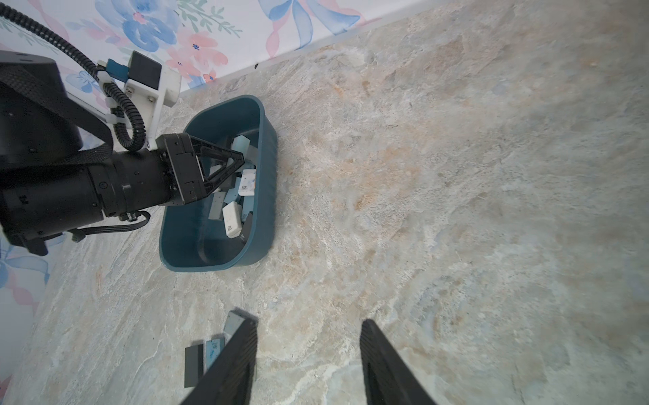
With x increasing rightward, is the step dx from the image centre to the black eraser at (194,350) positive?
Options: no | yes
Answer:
no
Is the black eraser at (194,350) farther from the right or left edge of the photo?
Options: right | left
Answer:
right
